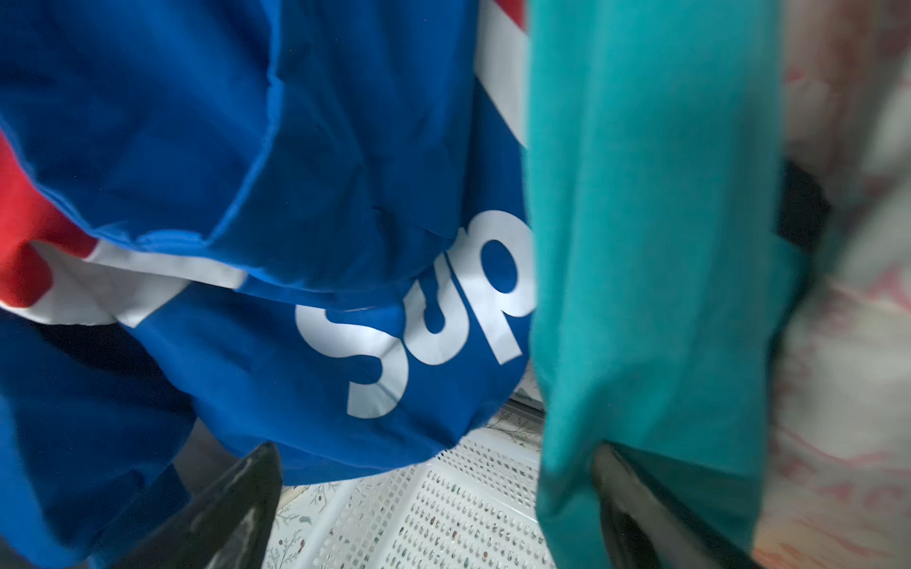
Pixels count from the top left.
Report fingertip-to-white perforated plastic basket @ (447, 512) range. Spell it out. Four hundred forty-nine millimetres.
